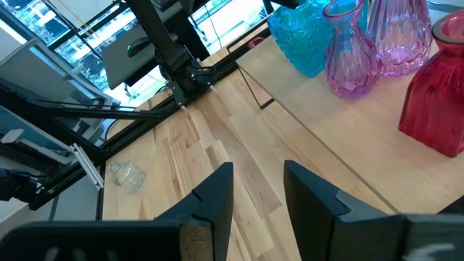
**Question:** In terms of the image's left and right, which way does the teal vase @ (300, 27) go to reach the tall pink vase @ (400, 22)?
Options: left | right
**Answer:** right

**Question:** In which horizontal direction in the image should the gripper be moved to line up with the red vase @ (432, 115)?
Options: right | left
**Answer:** right

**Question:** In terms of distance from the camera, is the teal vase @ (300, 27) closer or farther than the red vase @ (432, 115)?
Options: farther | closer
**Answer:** farther

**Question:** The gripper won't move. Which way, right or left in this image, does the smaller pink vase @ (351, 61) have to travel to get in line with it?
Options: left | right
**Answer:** left

